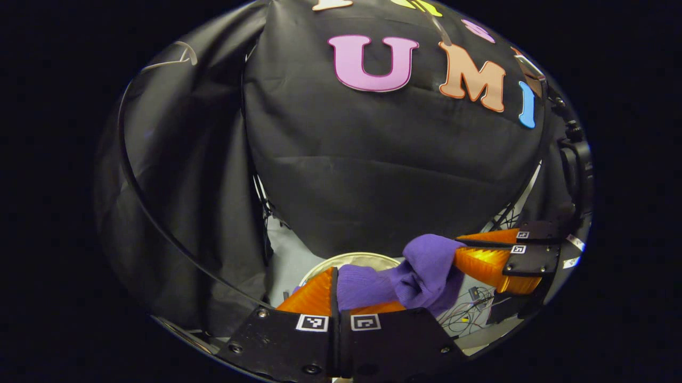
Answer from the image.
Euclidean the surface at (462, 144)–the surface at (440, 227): 413 mm
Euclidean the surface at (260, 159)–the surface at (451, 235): 922 mm
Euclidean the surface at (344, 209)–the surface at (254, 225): 381 mm
